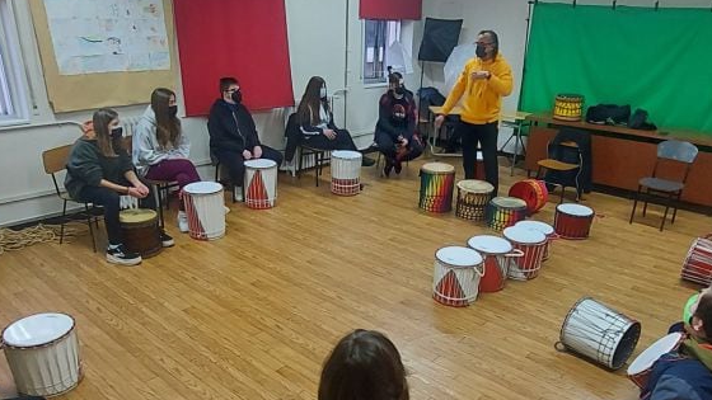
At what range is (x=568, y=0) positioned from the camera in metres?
7.14

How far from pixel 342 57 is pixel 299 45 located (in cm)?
75

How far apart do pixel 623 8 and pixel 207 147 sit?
5.25 meters

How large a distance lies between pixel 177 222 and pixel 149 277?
3.72 feet

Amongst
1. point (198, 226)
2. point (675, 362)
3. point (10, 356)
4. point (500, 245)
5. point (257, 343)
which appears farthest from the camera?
point (198, 226)

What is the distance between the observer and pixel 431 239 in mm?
4966

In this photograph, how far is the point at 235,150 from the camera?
5691mm

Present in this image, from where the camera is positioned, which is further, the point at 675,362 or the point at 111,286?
the point at 111,286

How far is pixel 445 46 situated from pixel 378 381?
7.81 meters

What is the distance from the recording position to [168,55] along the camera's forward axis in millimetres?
5488

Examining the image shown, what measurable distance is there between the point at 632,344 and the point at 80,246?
14.2ft

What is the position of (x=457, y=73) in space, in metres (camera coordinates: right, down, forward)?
(1.51, -1.84, 8.04)

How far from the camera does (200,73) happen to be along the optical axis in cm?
576

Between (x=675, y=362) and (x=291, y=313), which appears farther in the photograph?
(x=291, y=313)

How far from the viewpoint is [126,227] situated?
4258mm

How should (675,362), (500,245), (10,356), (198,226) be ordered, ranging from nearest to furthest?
(675,362)
(10,356)
(500,245)
(198,226)

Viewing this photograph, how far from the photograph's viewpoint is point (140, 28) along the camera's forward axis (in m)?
5.25

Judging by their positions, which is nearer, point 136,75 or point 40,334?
point 40,334

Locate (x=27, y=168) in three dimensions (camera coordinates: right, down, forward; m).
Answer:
(-2.87, -0.25, 4.78)

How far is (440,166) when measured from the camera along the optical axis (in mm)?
5555

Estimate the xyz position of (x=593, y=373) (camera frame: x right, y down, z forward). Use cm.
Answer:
(141, 104, 305)

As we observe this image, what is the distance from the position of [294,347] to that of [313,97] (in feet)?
13.2

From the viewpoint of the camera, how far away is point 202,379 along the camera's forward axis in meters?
2.94
